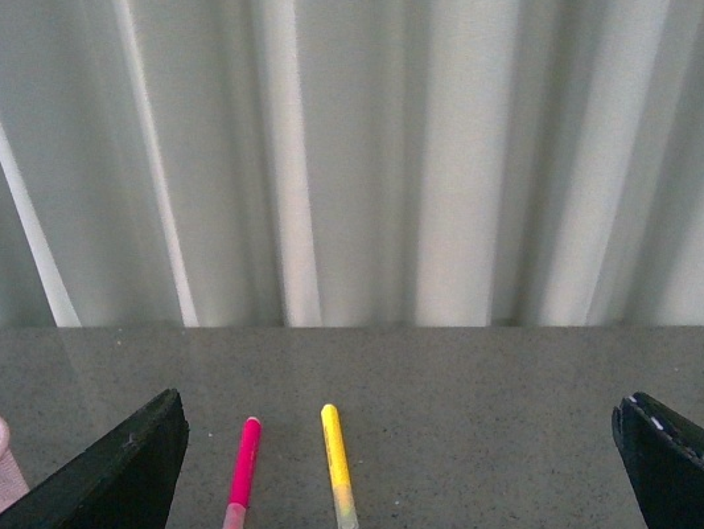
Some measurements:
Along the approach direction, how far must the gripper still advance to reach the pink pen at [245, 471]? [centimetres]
23.1 cm
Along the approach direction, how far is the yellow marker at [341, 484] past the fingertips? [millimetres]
218 mm
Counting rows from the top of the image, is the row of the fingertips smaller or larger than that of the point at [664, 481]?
Smaller
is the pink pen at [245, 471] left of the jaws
Yes
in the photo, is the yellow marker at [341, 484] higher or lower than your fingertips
Lower
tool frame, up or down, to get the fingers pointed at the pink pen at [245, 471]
Down
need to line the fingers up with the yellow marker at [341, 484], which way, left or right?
Left
